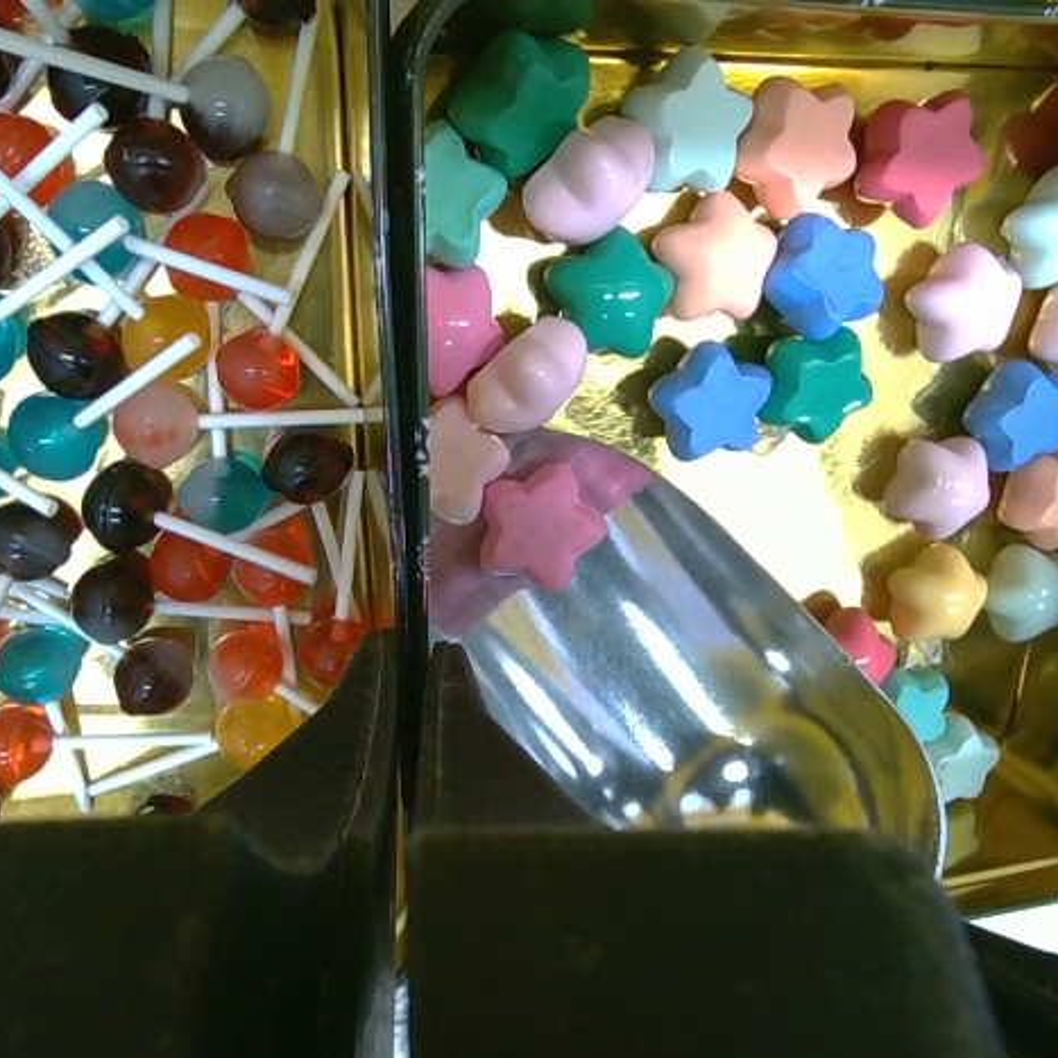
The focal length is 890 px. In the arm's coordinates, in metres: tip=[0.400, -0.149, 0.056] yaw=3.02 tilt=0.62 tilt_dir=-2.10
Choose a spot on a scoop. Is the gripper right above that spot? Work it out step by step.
Scoop: at (671, 685)
Where the gripper would land: (395, 605)
Offset right in the picture ≈ 0.049 m
Offset up in the picture ≈ -0.013 m
Picture right, in the arm's axes = (cos(yaw), sin(yaw)) = (cos(3.02), sin(3.02)) = (-0.993, 0.121)
Picture up, in the arm's axes = (-sin(yaw), cos(yaw)) = (-0.121, -0.993)
Move = offset right * picture right + offset up * picture up = 0.049 * (-0.993, 0.121) + (-0.013) * (-0.121, -0.993) = (-0.047, 0.019) m
New position = tip + move = (0.400, -0.149) + (-0.047, 0.019) = (0.353, -0.130) m
Distance to move = sqrt((-0.047)^2 + 0.019^2) = 0.051 m
Lined up (within 0.02 m)? 0.051 >= 0.02, so no
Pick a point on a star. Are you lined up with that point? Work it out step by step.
Star: at (712, 397)
Where the gripper would land: (395, 605)
Offset right in the picture ≈ 0.063 m
Offset up in the picture ≈ 0.040 m
Picture right, in the arm's axes = (cos(yaw), sin(yaw)) = (cos(3.02), sin(3.02)) = (-0.993, 0.121)
Picture up, in the arm's axes = (-sin(yaw), cos(yaw)) = (-0.121, -0.993)
Move = offset right * picture right + offset up * picture up = 0.063 * (-0.993, 0.121) + 0.040 * (-0.121, -0.993) = (-0.067, -0.032) m
New position = tip + move = (0.400, -0.149) + (-0.067, -0.032) = (0.333, -0.181) m
Distance to move = sqrt((-0.067)^2 + (-0.032)^2) = 0.074 m
Lined up (within 0.02 m)? 0.074 >= 0.02, so no
